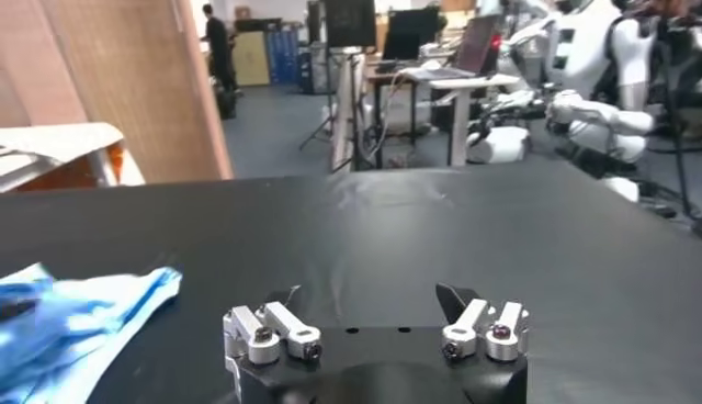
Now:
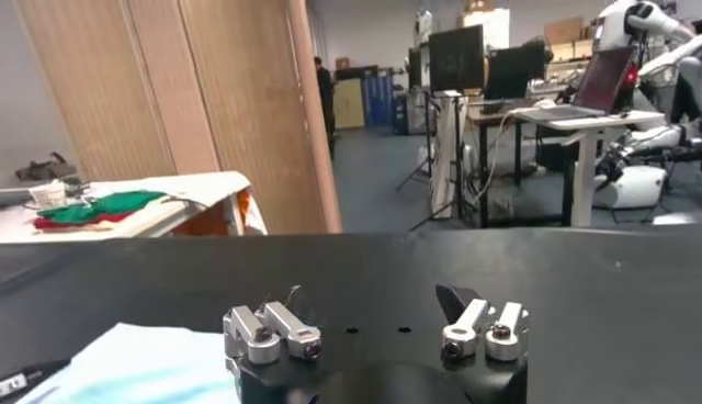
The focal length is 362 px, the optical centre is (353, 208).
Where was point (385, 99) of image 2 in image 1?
[290, 55]
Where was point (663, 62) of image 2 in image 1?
[527, 33]
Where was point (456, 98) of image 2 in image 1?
[352, 55]
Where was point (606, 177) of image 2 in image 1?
[478, 134]
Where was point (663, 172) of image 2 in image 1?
[526, 132]
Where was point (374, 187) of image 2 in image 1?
[277, 146]
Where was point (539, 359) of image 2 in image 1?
[358, 271]
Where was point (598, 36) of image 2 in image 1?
[479, 5]
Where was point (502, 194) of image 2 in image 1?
[398, 152]
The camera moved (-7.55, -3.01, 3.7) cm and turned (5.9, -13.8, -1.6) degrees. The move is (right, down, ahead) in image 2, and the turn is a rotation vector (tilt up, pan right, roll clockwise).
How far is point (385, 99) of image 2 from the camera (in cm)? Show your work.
Match in image 1: (290, 55)
Lens distortion: small
Corrected for the turn = (290, 55) rotated by (-5.9, 13.8, 1.6) degrees = (382, 98)
Shift in x = 382 − 385 = -3 px, too small to triangulate
Depth by eye ≈ 642.5 cm
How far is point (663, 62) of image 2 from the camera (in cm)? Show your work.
Match in image 1: (527, 33)
Lens distortion: small
Corrected for the turn = (527, 33) rotated by (-5.9, 13.8, 1.6) degrees = (644, 60)
Shift in x = 644 − 663 = -19 px
Pixels from centre = 644 − 353 = 291 px
Depth = (focal length × move right − pixels from centre × move ahead) ÷ shift = (362 × (-7.55) − 291 × 3.7) ÷ (-19) = (-2733.1 − 1076.7) ÷ (-19) = -3809.8 ÷ (-19) = 200.5 cm
